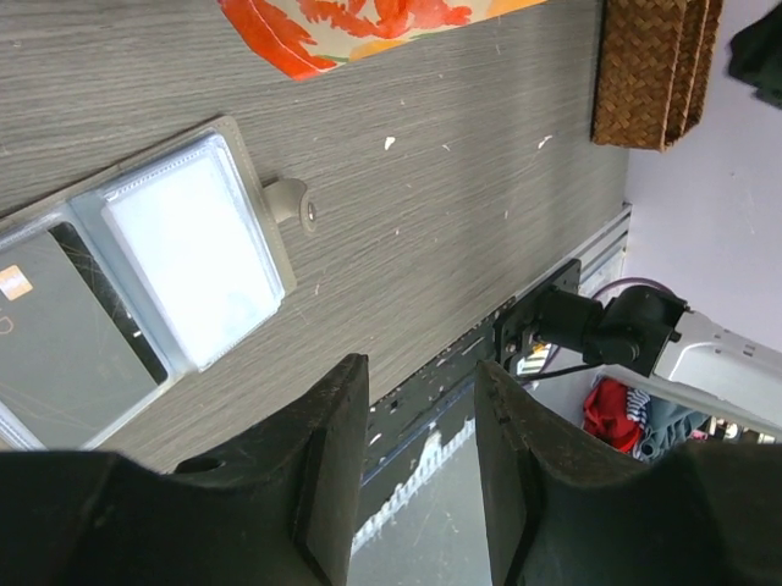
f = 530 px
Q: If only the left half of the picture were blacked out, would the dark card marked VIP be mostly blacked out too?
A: yes
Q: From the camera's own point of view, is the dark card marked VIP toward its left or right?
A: left
